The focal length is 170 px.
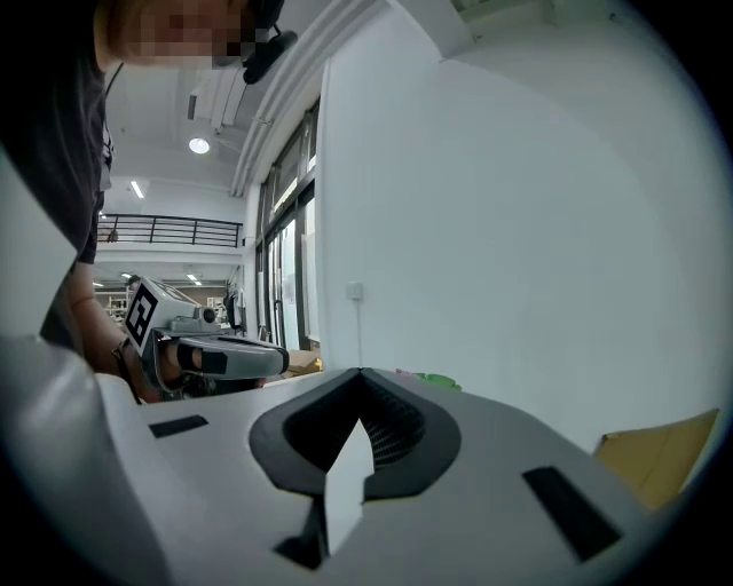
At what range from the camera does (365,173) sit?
0.863m

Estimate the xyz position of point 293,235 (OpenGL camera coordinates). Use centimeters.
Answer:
(-99.6, 75.6, -235.5)

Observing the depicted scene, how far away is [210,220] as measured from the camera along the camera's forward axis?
13.883ft

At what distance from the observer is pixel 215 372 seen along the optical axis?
11.6 cm

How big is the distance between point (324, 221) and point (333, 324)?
0.701 meters

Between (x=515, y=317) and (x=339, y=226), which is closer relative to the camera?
(x=515, y=317)

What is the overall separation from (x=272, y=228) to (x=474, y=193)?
330.5 cm

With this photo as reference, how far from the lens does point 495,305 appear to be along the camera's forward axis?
46.3cm

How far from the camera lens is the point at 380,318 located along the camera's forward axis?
0.803m

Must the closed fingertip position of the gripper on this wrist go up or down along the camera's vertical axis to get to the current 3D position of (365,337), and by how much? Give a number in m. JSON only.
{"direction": "down", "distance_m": 0.207}

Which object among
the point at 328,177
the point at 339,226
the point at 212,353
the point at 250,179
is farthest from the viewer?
the point at 250,179

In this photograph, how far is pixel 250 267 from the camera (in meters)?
4.047

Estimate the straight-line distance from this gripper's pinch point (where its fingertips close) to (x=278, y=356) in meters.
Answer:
0.081

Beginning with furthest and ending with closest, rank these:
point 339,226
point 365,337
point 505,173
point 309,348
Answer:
point 309,348 > point 339,226 > point 365,337 > point 505,173

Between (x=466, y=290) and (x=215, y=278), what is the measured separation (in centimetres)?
659.5

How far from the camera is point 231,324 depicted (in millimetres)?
3585

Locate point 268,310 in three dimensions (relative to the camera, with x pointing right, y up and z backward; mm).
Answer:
(-1907, -481, -3241)

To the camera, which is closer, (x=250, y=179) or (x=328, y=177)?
(x=328, y=177)

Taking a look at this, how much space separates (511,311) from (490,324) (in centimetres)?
7.6

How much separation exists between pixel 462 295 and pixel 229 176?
7.052 m

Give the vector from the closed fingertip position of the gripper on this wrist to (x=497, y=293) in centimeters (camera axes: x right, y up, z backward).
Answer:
(43.0, 3.3, -35.2)

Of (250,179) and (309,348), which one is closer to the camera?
(309,348)

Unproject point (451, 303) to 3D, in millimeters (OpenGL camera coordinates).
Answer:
(316, -59, -568)

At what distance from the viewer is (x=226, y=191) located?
180.65 inches

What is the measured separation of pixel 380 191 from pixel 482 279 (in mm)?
618

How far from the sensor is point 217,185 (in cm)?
407.8

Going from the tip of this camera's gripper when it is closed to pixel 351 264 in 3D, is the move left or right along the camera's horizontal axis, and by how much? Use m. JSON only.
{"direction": "left", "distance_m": 0.056}
